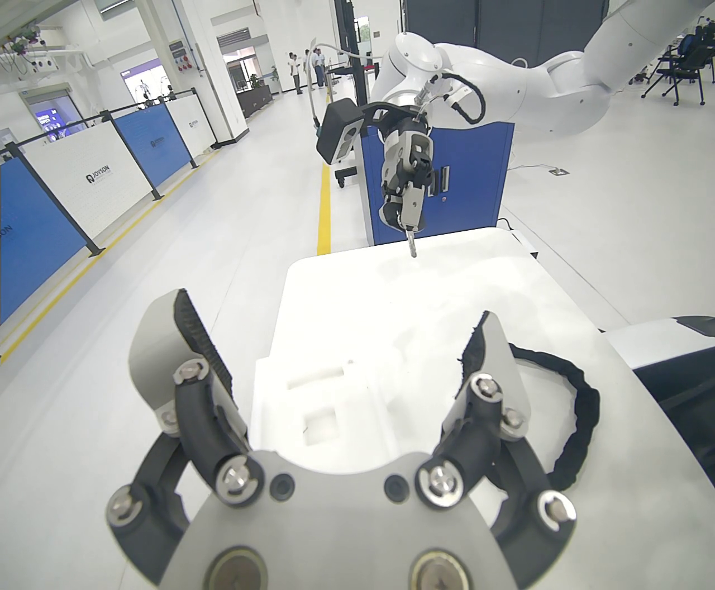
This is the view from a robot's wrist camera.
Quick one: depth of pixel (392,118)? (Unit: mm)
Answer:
342
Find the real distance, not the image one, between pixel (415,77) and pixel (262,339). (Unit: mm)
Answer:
1278
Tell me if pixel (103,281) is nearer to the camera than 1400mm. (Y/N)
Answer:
N
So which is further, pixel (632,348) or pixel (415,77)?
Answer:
pixel (632,348)
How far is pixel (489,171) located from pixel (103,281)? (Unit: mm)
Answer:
3021
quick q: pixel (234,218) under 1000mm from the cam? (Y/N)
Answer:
N
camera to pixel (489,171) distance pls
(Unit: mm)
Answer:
1153
